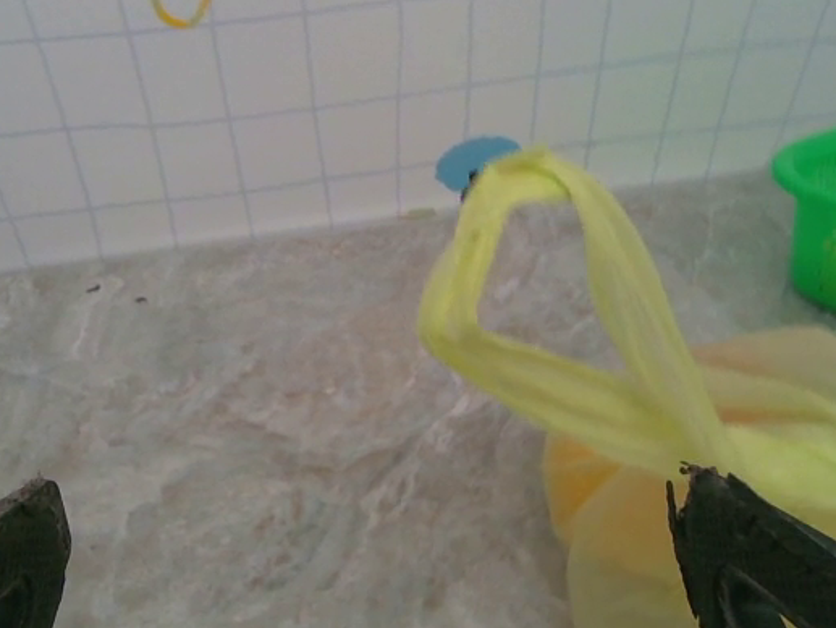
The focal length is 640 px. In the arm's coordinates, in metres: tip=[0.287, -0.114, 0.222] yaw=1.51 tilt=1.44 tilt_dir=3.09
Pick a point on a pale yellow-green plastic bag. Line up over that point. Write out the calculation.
Pale yellow-green plastic bag: pixel (778, 408)
Where the gripper would land: below the image
Offset right in the image ≈ 0.131 m
Offset up in the image ≈ 0.091 m
Image right, in the arm's axes = (cos(yaw), sin(yaw)) = (cos(1.51), sin(1.51)) = (0.061, 0.998)
Image up, in the arm's axes = (-sin(yaw), cos(yaw)) = (-0.998, 0.061)
Move = offset right × image right + offset up × image up = 0.131 × (0.061, 0.998) + 0.091 × (-0.998, 0.061) = (-0.083, 0.136) m
Target = tip + move = (0.287, -0.114) + (-0.083, 0.136) = (0.204, 0.022) m
Distance to move = √((-0.083)² + 0.136²) = 0.159 m
Lined up to begin with (within 0.02 m)? 0.159 ≥ 0.02, so no
